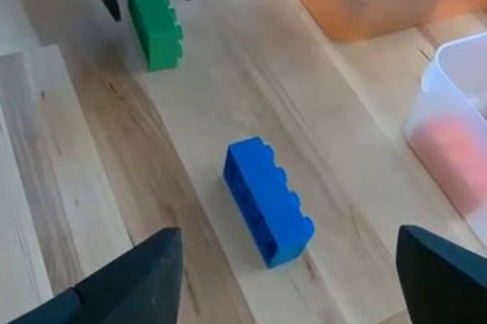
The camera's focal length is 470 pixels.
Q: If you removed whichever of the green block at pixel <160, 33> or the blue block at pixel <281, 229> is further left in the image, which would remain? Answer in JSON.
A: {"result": "the blue block"}
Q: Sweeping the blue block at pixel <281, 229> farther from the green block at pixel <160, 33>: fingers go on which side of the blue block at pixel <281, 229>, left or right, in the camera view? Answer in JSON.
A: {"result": "left"}
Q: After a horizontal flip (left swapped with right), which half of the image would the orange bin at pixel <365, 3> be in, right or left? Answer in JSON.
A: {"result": "left"}
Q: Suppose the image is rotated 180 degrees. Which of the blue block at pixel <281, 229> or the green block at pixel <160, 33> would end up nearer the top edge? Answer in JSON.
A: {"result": "the blue block"}
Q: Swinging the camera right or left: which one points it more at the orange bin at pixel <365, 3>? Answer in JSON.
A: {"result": "right"}
